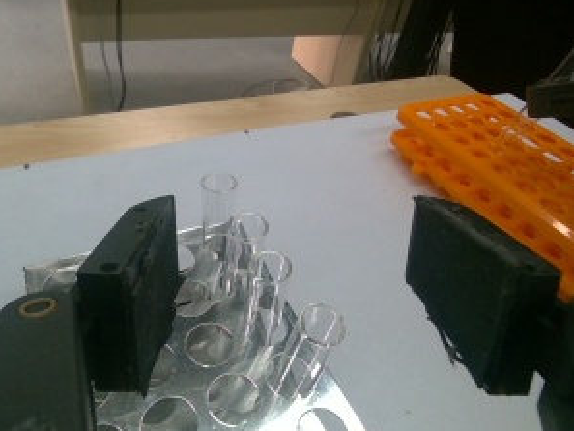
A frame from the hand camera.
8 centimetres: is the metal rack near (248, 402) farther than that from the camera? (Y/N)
Y
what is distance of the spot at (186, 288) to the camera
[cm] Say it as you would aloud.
eighteen centimetres
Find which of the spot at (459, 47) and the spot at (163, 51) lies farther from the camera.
the spot at (163, 51)
